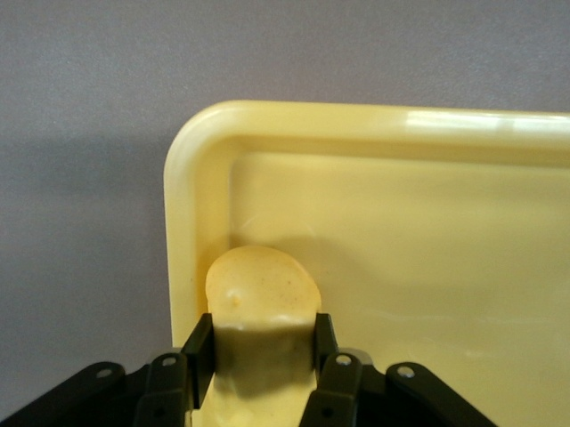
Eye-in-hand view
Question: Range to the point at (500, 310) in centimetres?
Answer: around 19.2 cm

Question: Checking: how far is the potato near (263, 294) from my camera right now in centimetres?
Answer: around 13.8 cm

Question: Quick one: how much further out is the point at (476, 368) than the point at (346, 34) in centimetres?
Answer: around 3.7 cm

